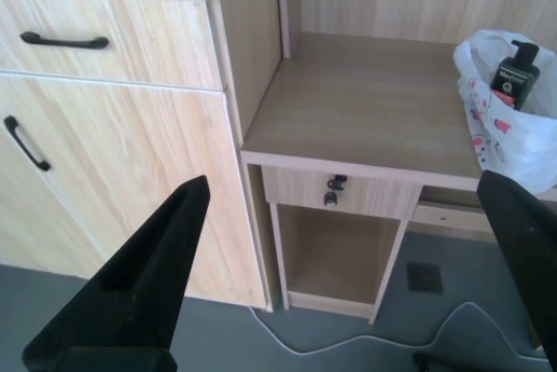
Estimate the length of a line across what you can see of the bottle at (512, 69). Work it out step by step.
Actual size ≈ 5.5 cm
Edge pixels: (501, 63), (533, 81)
Apparent size = √((533 − 501)² + (81 − 63)²) = 37 px
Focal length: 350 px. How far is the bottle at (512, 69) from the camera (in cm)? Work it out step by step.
Depth = focal length × actual size / apparent size = 350 × 5.5 / 37 = 52.0 cm
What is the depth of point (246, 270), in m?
0.818
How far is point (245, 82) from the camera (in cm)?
53.2
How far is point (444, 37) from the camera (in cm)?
75.6
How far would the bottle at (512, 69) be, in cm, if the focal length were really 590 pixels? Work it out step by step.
Depth = focal length × actual size / apparent size = 590 × 5.5 / 37 = 87.7 cm
